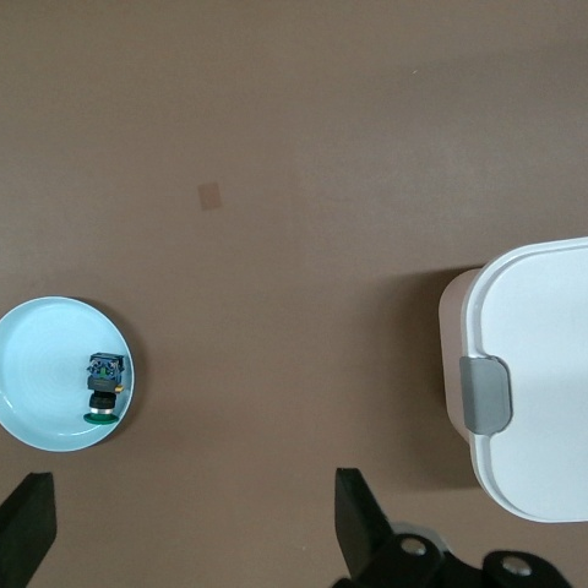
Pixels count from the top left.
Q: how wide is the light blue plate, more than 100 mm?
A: Yes
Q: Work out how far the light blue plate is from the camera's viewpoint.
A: ~569 mm
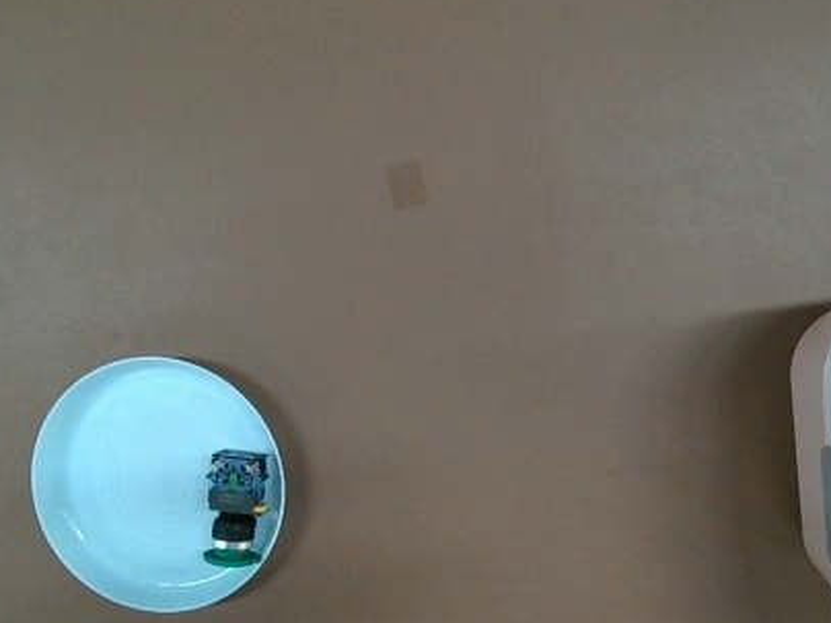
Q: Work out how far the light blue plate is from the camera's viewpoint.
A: ~575 mm
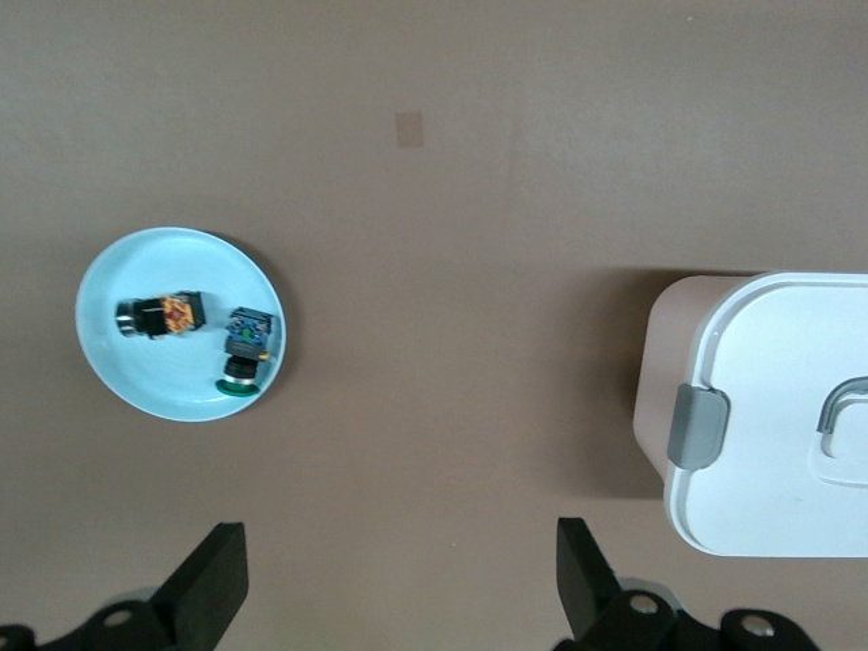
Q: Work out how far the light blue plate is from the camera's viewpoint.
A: ~506 mm
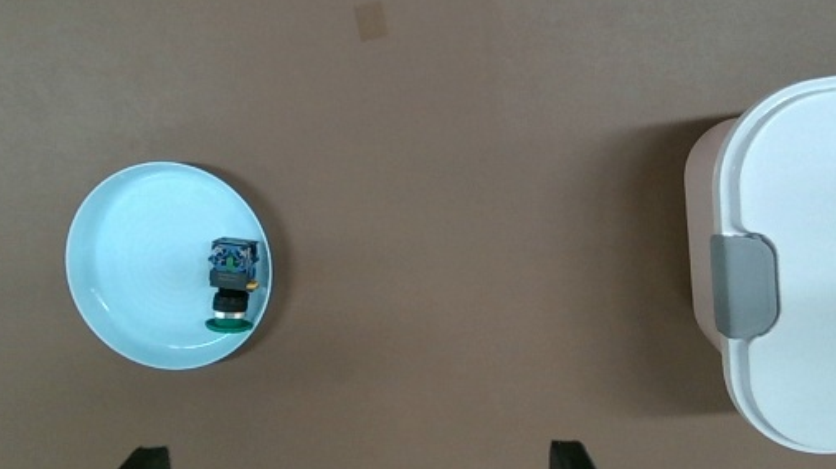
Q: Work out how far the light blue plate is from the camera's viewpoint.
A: ~567 mm
